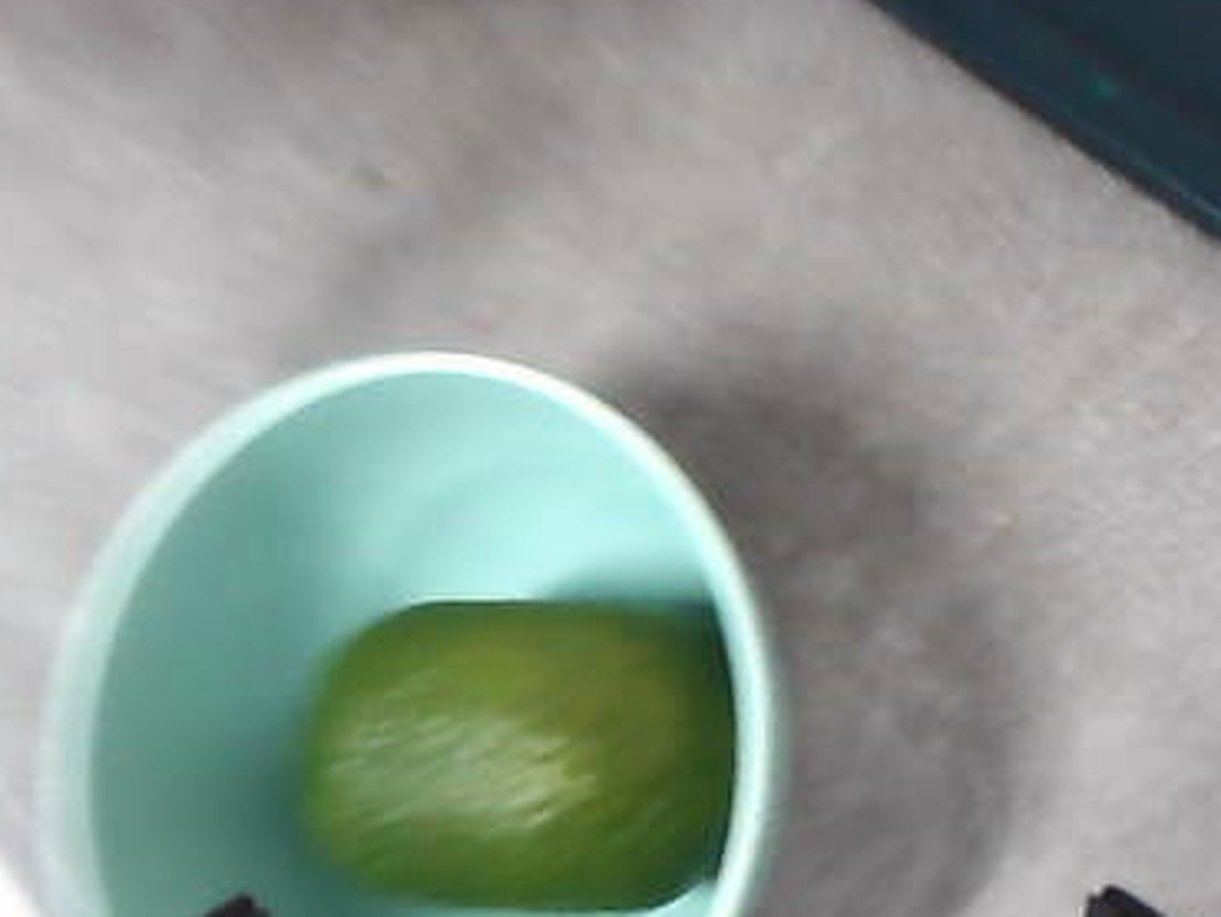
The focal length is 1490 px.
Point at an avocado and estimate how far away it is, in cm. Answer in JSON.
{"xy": [521, 756], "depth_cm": 22.0}
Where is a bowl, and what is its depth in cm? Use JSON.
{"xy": [256, 594], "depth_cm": 25.6}
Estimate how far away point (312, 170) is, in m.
0.313
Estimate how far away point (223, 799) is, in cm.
25.8
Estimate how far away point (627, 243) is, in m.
0.282
